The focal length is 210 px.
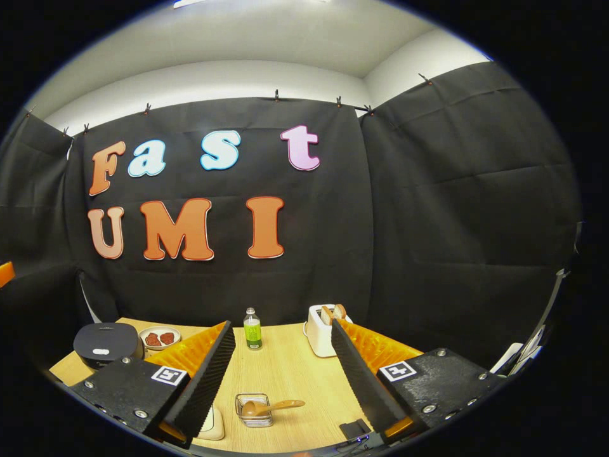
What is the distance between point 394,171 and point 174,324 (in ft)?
4.810

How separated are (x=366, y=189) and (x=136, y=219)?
1.215 metres

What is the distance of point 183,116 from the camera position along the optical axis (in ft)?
2.647

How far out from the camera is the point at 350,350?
101 millimetres

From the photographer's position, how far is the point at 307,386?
431mm

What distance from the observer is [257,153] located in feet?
2.998

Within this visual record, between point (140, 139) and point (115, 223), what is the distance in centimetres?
53.8

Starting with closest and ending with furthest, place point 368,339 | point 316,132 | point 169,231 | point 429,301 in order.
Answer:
1. point 368,339
2. point 429,301
3. point 169,231
4. point 316,132

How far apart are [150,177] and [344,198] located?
0.997 m

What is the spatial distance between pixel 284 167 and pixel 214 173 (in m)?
0.339

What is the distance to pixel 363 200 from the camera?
103.6cm

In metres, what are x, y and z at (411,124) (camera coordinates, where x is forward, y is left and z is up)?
(0.791, -0.557, 0.585)

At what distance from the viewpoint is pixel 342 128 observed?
3.377 feet

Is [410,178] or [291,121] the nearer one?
[410,178]

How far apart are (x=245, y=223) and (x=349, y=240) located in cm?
52.1

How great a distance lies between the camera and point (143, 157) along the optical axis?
750 millimetres

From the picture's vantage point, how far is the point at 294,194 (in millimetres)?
958

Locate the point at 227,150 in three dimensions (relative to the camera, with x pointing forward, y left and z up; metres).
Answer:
(0.876, 0.365, 0.441)

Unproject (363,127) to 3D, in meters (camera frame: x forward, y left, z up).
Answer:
(1.092, -0.390, 0.708)

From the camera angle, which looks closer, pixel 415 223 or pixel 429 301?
pixel 429 301

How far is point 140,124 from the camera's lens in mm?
722

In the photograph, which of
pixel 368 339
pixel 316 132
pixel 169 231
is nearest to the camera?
pixel 368 339
